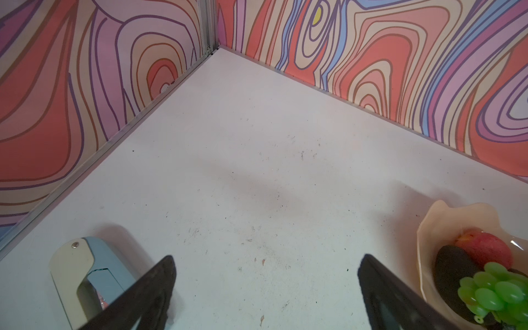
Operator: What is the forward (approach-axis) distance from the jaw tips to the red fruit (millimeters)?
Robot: 131 mm
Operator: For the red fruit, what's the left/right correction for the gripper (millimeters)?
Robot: right by 328 mm
